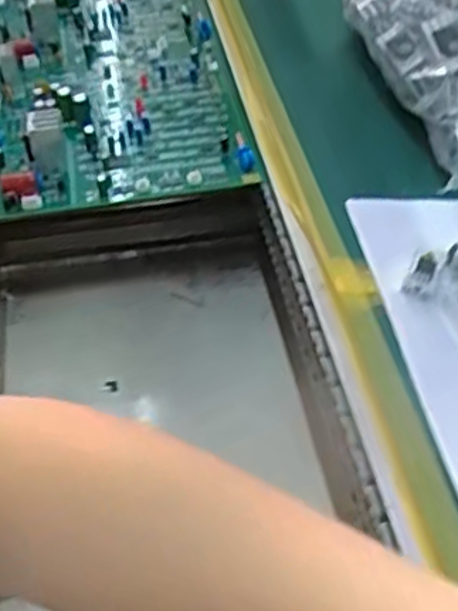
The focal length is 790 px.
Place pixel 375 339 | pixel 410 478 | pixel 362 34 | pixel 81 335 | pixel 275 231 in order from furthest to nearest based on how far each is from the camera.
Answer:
pixel 81 335
pixel 362 34
pixel 275 231
pixel 375 339
pixel 410 478

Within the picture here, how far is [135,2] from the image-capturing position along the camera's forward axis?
0.697 m

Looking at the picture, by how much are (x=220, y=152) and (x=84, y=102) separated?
0.109m

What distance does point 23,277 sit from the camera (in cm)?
58.2

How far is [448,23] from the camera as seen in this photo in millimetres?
490

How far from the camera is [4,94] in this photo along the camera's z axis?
2.017 feet

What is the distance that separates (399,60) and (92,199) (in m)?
0.218

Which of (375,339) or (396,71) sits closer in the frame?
(375,339)

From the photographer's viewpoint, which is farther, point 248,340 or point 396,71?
point 248,340

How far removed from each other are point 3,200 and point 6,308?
0.425ft

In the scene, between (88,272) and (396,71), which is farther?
(88,272)

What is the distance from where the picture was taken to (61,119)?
57.7 cm

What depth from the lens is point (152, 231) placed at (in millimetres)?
603

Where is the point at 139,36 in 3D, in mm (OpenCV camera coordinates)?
(-74, -224, 656)

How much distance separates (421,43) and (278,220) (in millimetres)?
148

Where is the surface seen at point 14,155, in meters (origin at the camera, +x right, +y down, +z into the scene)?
(-0.149, -0.105, 0.544)

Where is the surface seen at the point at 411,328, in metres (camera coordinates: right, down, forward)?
(0.094, 0.012, 0.409)

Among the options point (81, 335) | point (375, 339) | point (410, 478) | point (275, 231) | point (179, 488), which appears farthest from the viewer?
point (81, 335)

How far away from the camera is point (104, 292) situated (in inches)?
23.74

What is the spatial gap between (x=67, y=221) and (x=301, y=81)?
20.3 centimetres

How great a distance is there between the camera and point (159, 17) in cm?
68.3

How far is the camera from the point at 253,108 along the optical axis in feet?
1.781

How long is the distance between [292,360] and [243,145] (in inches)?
6.02
